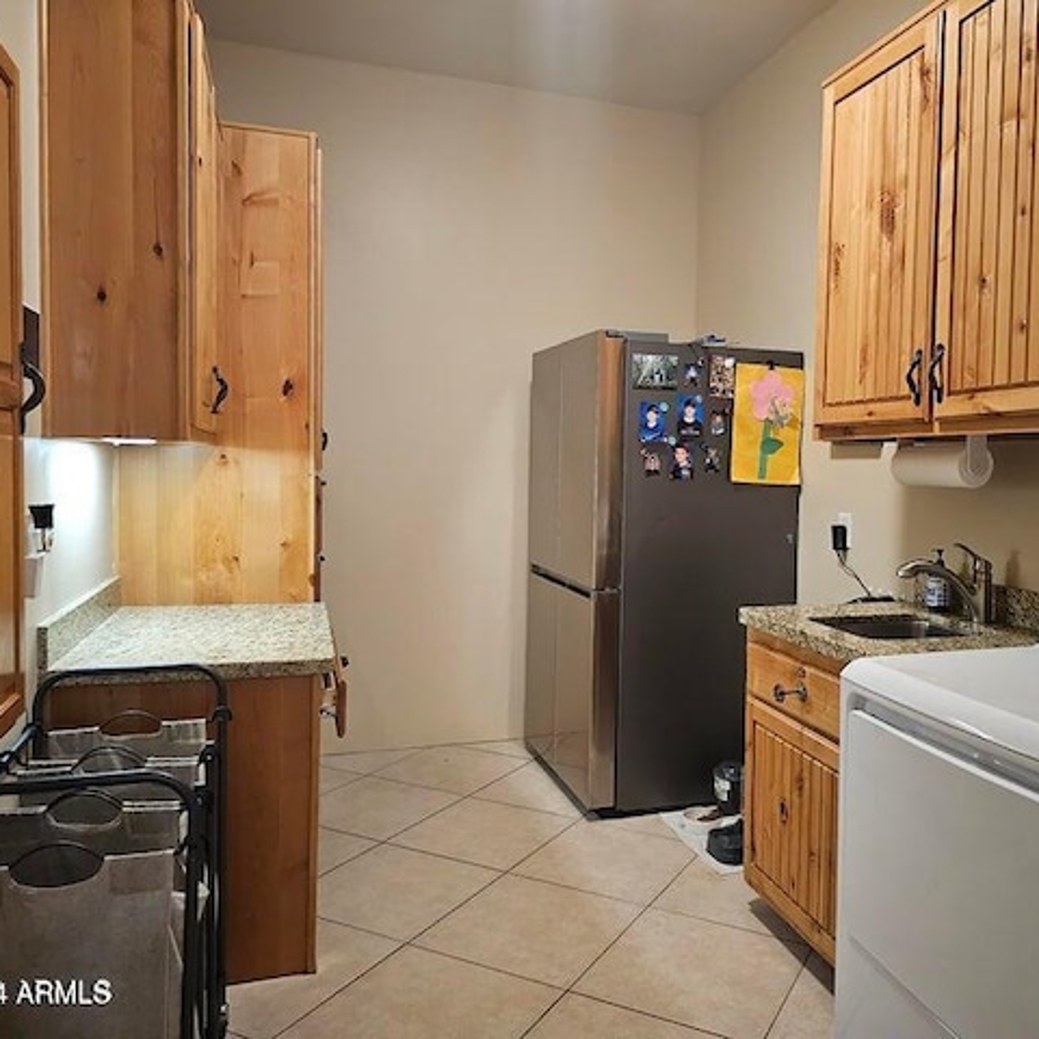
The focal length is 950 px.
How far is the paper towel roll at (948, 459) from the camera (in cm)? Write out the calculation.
Edges: (890, 462), (994, 462)
Actual span ≈ 26.0 cm
Apparent span = 994 - 890 = 104 px
Depth = focal length · actual span / apparent span = 950 · 26.0 / 104 = 237.5 cm
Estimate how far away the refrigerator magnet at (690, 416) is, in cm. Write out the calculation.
Edges: (690, 395), (690, 437)
Actual span ≈ 15.1 cm
Apparent span = 437 - 395 = 42 px
Depth = focal length · actual span / apparent span = 950 · 15.1 / 42 = 341.5 cm
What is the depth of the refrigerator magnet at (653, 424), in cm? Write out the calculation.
Edges: (653, 402), (653, 443)
Actual span ≈ 14.1 cm
Apparent span = 443 - 402 = 41 px
Depth = focal length · actual span / apparent span = 950 · 14.1 / 41 = 326.7 cm
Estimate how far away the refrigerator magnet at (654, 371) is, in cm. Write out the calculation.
Edges: (631, 371), (677, 371)
Actual span ≈ 16.0 cm
Apparent span = 677 - 631 = 46 px
Depth = focal length · actual span / apparent span = 950 · 16.0 / 46 = 330.4 cm
